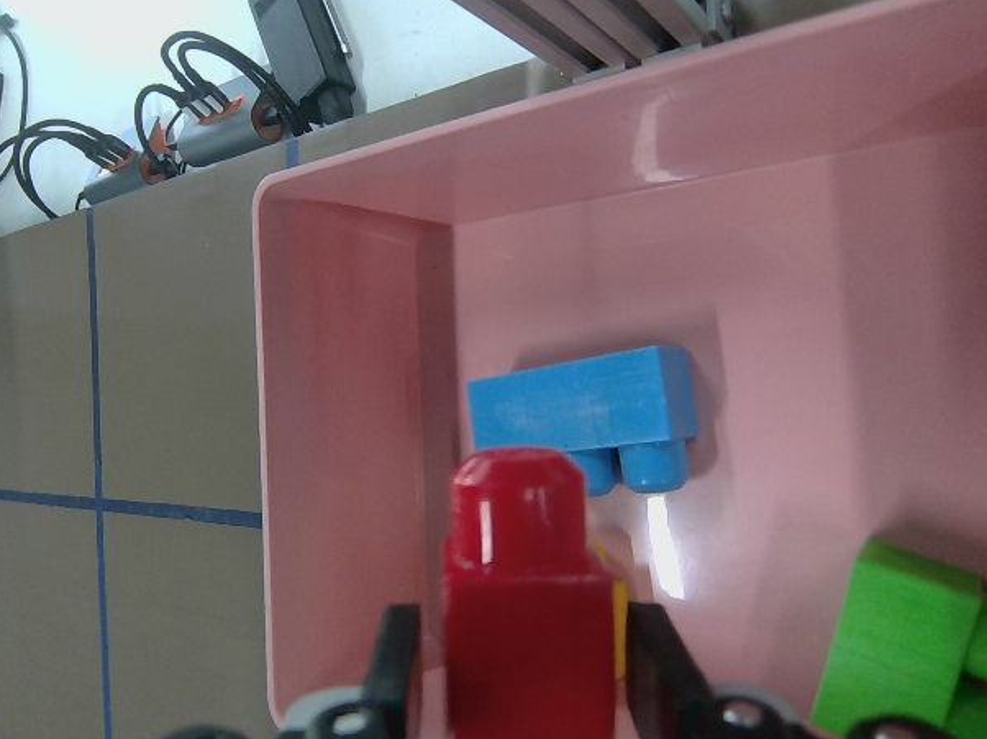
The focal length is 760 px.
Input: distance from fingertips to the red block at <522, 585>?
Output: My estimate: 29 millimeters.
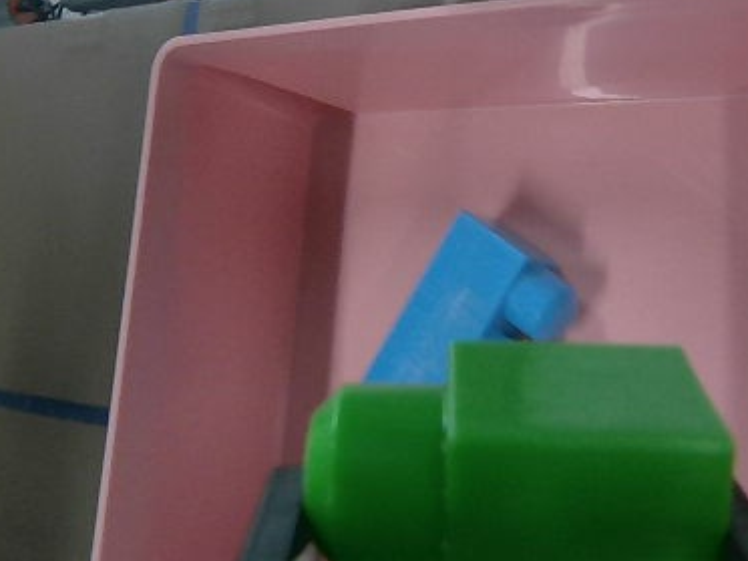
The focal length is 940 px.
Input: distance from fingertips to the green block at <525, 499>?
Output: My estimate: 49 millimeters.
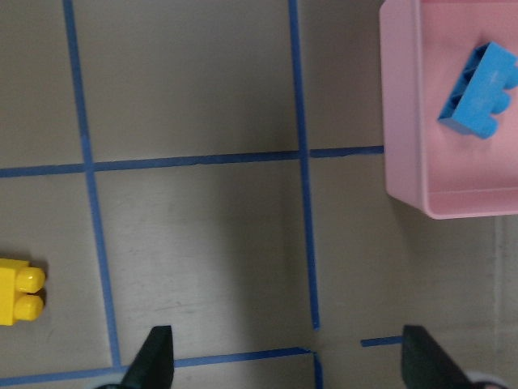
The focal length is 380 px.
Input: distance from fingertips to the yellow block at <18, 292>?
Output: My estimate: 363 millimeters.
